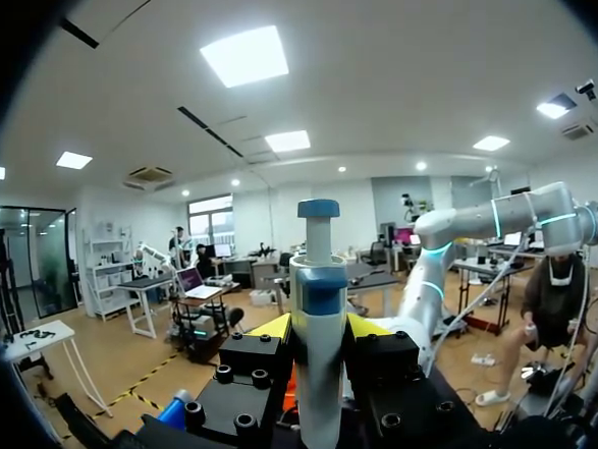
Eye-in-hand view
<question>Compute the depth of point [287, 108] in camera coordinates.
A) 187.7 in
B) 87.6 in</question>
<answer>B</answer>
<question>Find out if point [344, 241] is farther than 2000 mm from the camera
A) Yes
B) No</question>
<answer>A</answer>
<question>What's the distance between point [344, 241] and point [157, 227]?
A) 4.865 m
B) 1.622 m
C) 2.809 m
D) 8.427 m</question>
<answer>A</answer>
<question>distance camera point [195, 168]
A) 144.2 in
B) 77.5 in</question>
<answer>A</answer>
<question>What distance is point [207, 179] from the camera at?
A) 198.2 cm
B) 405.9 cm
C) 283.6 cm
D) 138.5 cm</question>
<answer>B</answer>
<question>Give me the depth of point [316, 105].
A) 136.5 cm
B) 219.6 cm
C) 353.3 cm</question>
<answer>B</answer>
